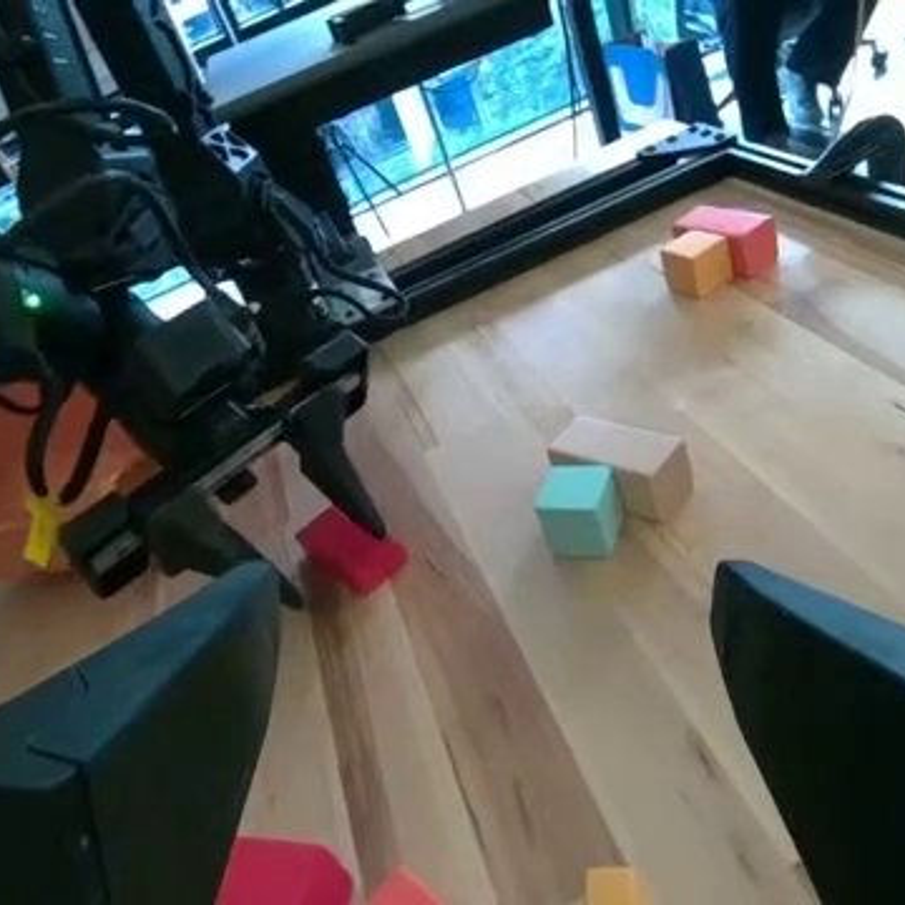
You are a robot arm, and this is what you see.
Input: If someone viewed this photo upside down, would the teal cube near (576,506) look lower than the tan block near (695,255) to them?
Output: No.
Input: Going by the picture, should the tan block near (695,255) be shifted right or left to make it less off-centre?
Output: Left.
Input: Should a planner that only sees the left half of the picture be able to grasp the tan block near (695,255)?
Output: No.
